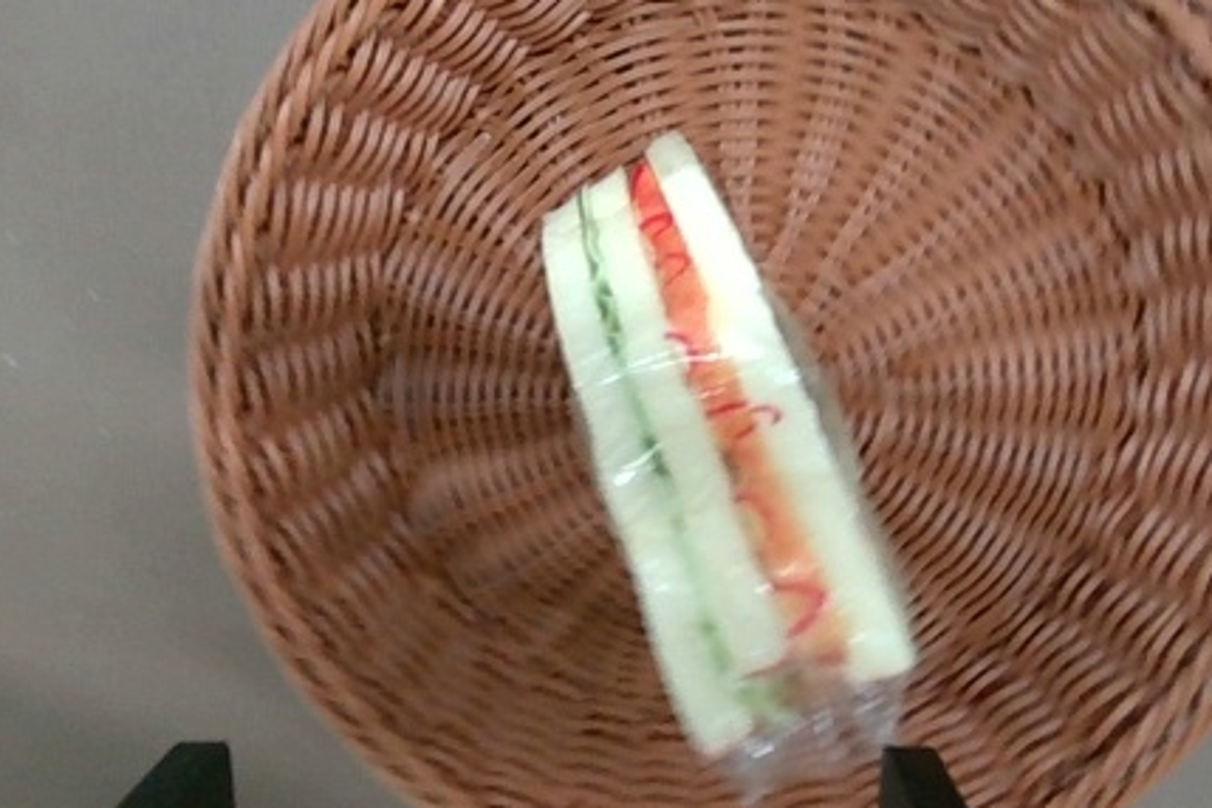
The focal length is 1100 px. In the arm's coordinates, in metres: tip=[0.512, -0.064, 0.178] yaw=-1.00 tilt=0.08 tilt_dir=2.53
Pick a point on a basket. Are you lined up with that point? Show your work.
Basket: pixel (1091, 286)
Where the gripper would land: (643, 472)
Gap right in the picture: about 0.125 m
Gap up in the picture: about 0.058 m
Picture right, in the arm's axes = (cos(yaw), sin(yaw)) = (cos(-1.00), sin(-1.00)) = (0.540, -0.841)
Picture up, in the arm's axes = (-sin(yaw), cos(yaw)) = (0.841, 0.540)
Move = gap right * picture right + gap up * picture up = 0.125 * (0.540, -0.841) + 0.058 * (0.841, 0.540) = (0.116, -0.074) m
Target = tip + move = (0.512, -0.064) + (0.116, -0.074) = (0.628, -0.138) m
Length of the move = sqrt(0.116^2 + (-0.074)^2) = 0.138 m
Lined up (within 0.02 m)? 0.138 >= 0.02, so no
